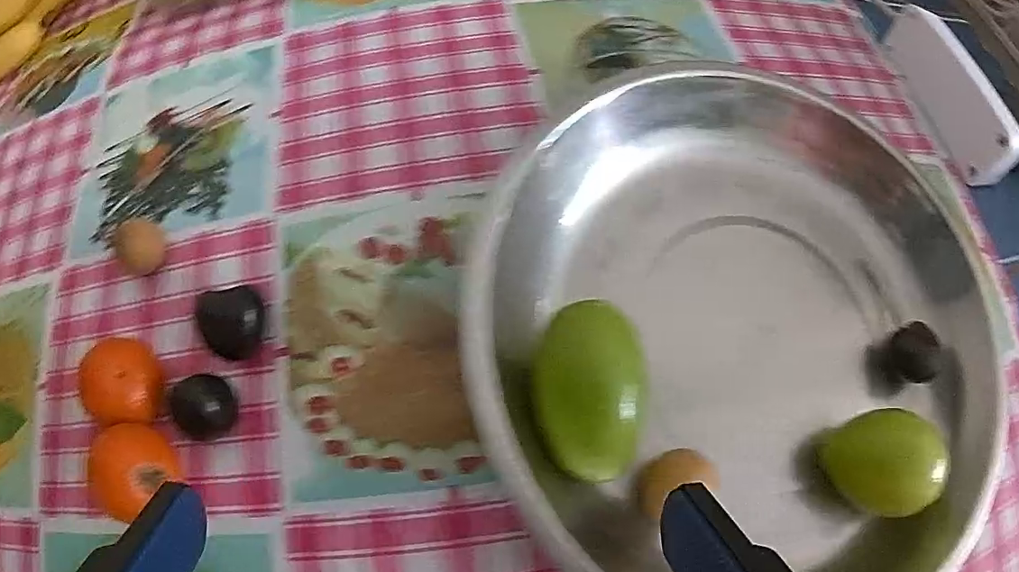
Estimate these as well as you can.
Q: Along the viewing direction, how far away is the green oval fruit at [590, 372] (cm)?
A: approximately 15.7 cm
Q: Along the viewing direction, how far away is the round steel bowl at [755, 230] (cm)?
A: approximately 20.0 cm
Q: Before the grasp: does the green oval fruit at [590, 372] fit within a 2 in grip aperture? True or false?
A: true
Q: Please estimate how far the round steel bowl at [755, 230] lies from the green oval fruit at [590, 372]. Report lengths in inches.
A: approximately 4.4 in
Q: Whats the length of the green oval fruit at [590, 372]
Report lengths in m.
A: approximately 0.055 m
